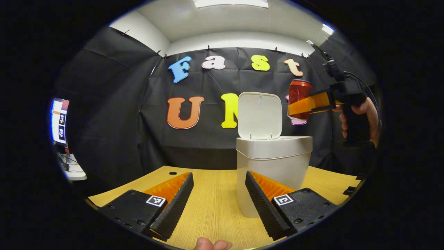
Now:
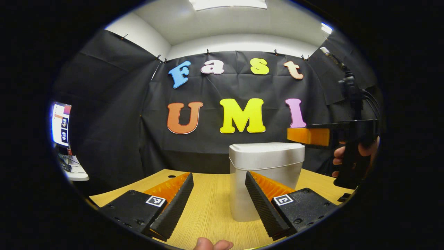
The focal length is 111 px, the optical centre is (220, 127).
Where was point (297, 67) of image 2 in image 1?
[297, 65]
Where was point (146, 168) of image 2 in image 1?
[145, 165]
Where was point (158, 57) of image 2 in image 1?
[158, 52]
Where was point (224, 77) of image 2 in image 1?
[225, 72]
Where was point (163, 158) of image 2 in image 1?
[164, 154]
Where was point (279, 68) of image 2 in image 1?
[279, 65]
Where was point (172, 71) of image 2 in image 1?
[173, 66]
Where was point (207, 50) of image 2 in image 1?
[208, 46]
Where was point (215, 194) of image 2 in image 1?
[220, 190]
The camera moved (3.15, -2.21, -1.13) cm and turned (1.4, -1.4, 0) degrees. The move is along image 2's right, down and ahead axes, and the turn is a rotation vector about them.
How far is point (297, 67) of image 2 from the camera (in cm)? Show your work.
Same point in image 1: (297, 65)
Lens distortion: too large to triangulate
Depth ≈ 79.6 cm
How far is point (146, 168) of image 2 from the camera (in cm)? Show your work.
Same point in image 1: (145, 165)
Lens distortion: too large to triangulate
Depth ≈ 73.6 cm
